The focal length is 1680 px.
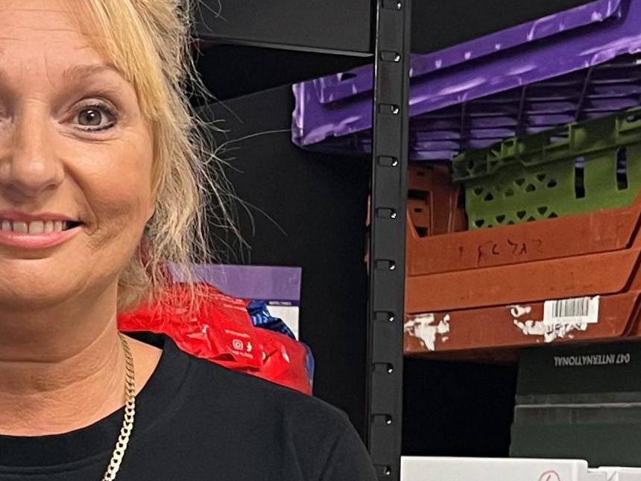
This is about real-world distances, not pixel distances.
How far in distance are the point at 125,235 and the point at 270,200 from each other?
1390 mm

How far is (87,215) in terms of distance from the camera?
1.20m

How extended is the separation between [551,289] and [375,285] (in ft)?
2.63

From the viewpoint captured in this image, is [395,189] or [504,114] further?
[504,114]

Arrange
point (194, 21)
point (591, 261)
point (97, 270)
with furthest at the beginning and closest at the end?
point (591, 261), point (194, 21), point (97, 270)

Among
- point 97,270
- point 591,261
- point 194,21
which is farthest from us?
point 591,261

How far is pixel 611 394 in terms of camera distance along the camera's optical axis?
2.36 metres

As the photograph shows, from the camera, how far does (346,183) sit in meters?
2.68

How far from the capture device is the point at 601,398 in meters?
2.39

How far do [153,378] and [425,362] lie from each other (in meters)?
1.55

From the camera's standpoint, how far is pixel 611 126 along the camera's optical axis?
7.53ft

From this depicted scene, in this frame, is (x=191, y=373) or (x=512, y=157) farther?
(x=512, y=157)

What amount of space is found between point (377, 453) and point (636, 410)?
0.81m

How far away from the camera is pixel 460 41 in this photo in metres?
3.02

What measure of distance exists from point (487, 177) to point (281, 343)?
39.0 inches

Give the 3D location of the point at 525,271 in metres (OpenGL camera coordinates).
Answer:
(0.29, -0.04, -2.41)

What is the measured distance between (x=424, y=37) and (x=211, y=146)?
0.77 metres

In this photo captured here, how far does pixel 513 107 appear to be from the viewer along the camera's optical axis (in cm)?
239

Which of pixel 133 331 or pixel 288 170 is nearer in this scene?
pixel 133 331

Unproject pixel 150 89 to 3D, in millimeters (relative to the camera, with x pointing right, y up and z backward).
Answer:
(-127, 114, -1259)

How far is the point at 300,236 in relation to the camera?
2.61 meters

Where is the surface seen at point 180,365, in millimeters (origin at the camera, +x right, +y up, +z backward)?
(-115, -102, -1366)

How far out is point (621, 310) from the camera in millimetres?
2229
